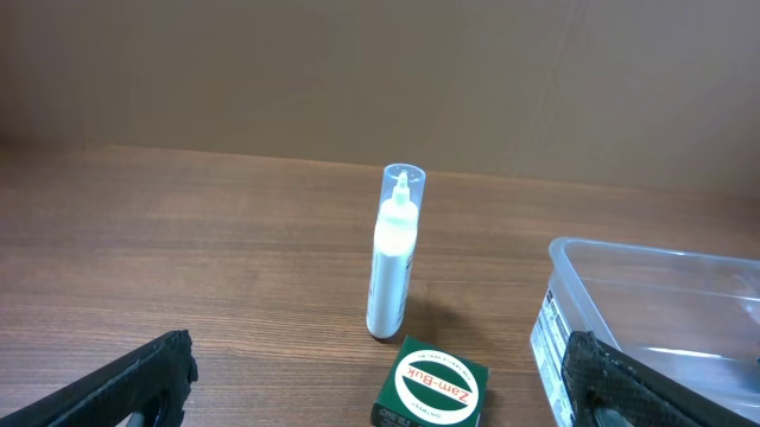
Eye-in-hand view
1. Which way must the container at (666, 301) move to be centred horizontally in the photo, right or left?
left
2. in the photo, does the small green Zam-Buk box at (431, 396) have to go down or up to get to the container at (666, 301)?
up
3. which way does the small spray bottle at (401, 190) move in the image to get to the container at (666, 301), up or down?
down
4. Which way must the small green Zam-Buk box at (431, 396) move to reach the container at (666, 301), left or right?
right
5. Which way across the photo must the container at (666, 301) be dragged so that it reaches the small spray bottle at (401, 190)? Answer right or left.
left
